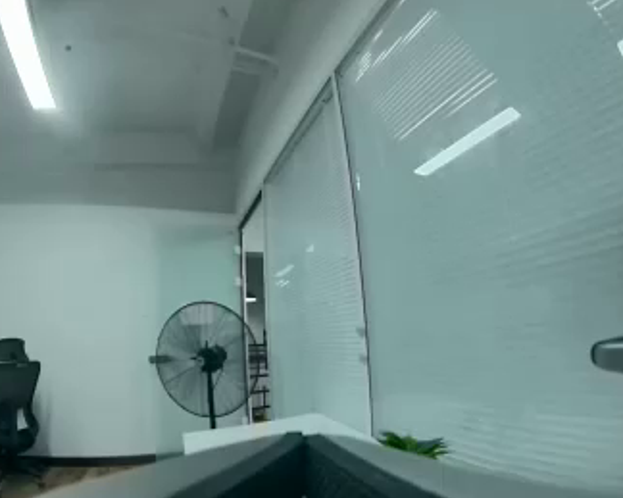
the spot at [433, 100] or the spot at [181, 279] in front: spot at [433, 100]
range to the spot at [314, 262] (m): 1.37
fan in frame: Yes
